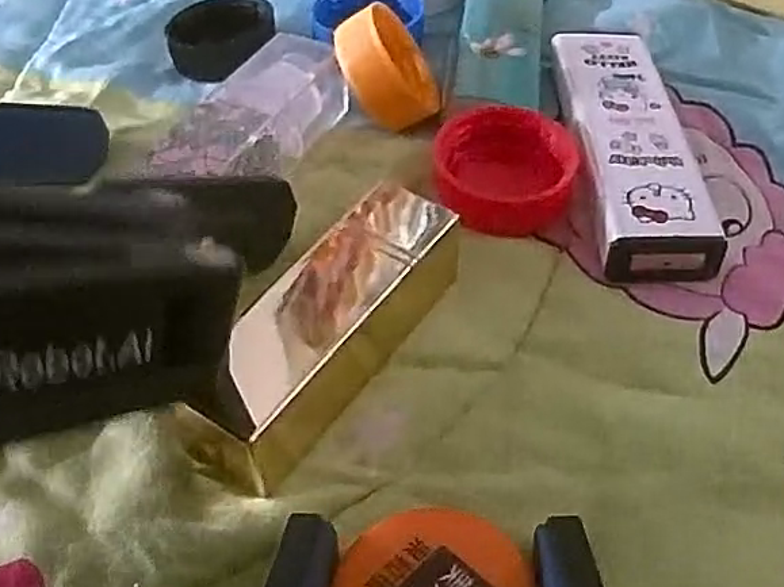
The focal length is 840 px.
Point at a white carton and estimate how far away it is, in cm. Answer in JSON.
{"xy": [647, 199], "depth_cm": 16.7}
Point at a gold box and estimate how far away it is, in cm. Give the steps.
Location: (309, 345)
Endpoints: (269, 290), (370, 376)
Apparent size = √((370 − 269)² + (376 − 290)²) = 133 px
Actual size ≈ 2.3 cm
Depth = focal length × actual size / apparent size = 840 × 2.3 / 133 = 14.5 cm
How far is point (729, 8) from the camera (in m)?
0.236
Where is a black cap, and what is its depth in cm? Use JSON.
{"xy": [211, 34], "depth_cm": 21.7}
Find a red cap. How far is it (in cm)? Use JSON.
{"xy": [505, 162], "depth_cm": 18.3}
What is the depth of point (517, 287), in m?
0.165
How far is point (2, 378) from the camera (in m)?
0.076
